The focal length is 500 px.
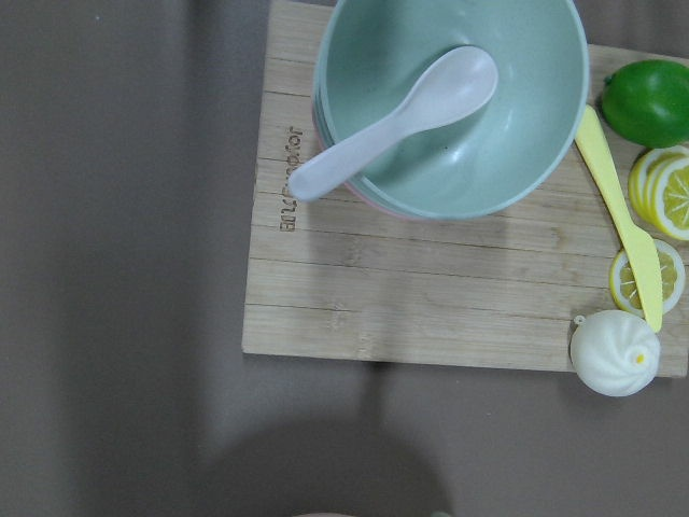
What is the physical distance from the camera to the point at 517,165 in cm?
27.4

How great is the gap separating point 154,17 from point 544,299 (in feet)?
1.099

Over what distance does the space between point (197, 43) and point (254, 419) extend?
0.854 feet

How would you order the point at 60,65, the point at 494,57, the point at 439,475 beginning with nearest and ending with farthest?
the point at 494,57 → the point at 60,65 → the point at 439,475

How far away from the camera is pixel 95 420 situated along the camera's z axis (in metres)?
0.334

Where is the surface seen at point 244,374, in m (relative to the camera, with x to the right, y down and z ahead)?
(-0.070, 0.081, 0.344)

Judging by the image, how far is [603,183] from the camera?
0.361 metres

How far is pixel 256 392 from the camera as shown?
1.133 feet

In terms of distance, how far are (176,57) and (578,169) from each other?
0.295 metres

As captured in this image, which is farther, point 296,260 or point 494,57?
point 296,260

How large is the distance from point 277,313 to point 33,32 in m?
0.245

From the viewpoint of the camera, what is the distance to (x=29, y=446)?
1.079 feet

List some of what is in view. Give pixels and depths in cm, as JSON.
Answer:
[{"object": "wooden board", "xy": [431, 312], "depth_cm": 35.2}]

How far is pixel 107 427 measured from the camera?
0.334 m

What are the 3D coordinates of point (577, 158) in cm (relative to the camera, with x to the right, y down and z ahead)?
(16.9, -7.2, 36.4)

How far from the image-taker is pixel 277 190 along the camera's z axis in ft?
1.106

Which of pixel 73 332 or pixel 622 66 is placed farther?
pixel 622 66

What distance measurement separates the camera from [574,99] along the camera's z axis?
25.8 cm
